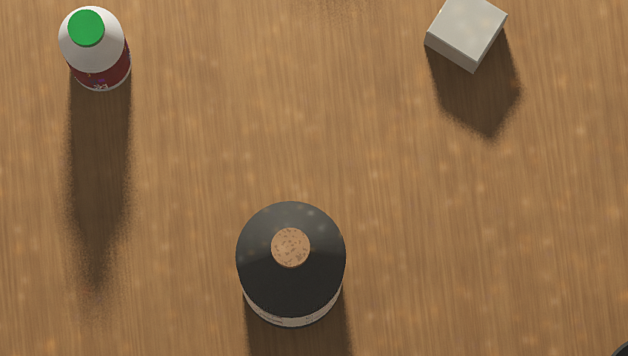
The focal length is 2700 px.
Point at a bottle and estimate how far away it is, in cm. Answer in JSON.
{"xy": [290, 264], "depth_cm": 205.8}
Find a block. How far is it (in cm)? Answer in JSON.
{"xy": [465, 31], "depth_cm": 233.2}
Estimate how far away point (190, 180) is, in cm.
237.8
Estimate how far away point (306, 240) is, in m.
2.06
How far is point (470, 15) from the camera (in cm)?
233.4
